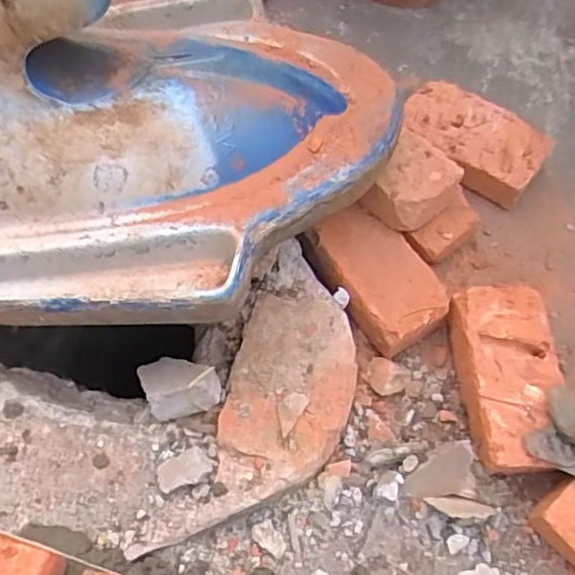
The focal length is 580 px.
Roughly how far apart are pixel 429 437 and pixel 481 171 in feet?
0.915

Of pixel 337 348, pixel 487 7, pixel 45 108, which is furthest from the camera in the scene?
pixel 487 7

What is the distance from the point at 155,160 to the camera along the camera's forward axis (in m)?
0.462

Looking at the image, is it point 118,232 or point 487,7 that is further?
point 487,7

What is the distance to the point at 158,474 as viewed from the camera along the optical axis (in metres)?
0.492

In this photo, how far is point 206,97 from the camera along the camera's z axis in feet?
1.538

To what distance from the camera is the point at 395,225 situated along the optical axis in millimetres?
561

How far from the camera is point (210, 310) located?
42.4 cm

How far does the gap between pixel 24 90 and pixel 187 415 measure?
29.2 cm

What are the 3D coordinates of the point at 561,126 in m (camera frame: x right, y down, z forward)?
(0.327, -0.191, 0.696)

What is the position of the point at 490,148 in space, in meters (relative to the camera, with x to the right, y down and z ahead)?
(0.216, -0.149, 0.622)

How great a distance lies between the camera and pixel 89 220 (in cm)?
47.3

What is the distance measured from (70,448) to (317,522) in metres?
0.223

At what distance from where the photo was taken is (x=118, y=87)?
46.8cm

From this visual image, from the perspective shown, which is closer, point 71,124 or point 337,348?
point 71,124

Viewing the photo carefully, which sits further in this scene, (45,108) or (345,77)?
(345,77)

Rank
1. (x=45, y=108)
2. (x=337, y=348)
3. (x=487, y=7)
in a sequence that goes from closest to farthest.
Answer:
(x=45, y=108)
(x=337, y=348)
(x=487, y=7)

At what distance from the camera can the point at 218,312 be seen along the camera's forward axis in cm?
42.5

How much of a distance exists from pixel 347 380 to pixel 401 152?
0.230 metres

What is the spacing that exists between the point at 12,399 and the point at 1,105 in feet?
0.835

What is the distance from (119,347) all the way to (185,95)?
39.9cm

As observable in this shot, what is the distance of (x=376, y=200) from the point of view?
0.554 m

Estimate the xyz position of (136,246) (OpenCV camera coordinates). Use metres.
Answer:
(-0.120, -0.033, 0.462)
